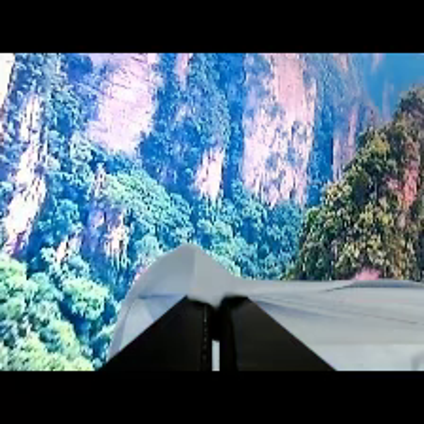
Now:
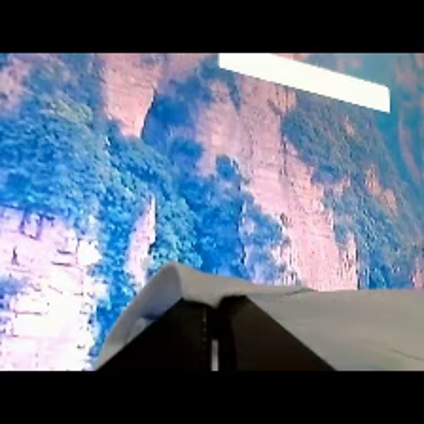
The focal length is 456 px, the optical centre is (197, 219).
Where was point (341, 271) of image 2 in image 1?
[304, 102]
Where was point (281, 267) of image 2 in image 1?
[267, 91]
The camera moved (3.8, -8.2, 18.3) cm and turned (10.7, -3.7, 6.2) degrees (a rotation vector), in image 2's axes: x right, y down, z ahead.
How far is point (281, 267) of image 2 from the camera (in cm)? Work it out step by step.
Same point in image 1: (267, 91)
Lens distortion: small
With the camera's turn undone = (267, 91) rotated by (-10.7, 3.7, -6.2) degrees = (285, 170)
Parallax in y = 170 - 267 = -97 px
Pixels from centre = 170 - 219 = -49 px
Depth = (focal length * move down - pixels from centre * move ahead) / parallax = (456 * (-8.2) - (-49) * 18.3) / (-97) = (-3739.2 - (-896.7)) / (-97) = -2842.5 / (-97) = 29.3 cm
